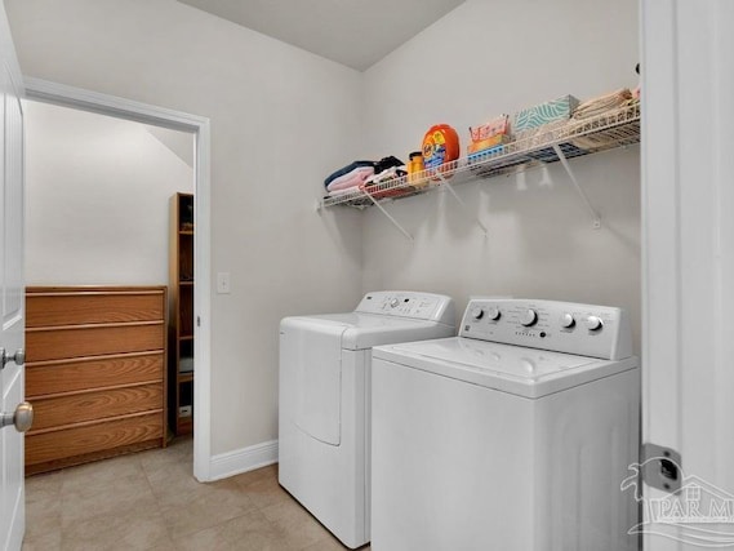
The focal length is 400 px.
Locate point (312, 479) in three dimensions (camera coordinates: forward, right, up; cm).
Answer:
(185, -25, -94)

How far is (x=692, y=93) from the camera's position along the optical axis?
1.44 feet

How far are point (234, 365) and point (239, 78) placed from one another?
5.49ft

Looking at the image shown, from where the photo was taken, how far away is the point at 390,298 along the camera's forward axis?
2.30 meters

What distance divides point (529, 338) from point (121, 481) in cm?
227

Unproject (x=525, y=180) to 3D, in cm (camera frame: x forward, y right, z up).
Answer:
(187, 73, 44)

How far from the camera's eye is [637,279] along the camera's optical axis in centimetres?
148

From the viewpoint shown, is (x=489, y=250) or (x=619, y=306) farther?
(x=489, y=250)

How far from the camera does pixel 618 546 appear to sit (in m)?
1.24

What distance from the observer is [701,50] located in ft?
1.42

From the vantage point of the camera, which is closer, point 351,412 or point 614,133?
point 614,133

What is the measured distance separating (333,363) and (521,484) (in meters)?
0.91

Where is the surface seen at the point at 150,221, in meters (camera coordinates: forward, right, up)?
(3.20, -1.73, 0.43)

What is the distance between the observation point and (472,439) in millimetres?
1104

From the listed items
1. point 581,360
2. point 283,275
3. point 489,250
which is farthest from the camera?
point 283,275

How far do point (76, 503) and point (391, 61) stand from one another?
3062 millimetres

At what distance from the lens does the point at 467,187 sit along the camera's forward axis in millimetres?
2133

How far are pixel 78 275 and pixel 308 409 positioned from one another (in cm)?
219

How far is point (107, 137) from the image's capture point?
3.05 m

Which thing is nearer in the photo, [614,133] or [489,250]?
[614,133]

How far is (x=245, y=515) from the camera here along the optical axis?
189 centimetres

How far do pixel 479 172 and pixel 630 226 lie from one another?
2.23 ft

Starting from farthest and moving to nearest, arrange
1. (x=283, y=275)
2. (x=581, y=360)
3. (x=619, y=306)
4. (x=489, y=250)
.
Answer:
(x=283, y=275), (x=489, y=250), (x=619, y=306), (x=581, y=360)
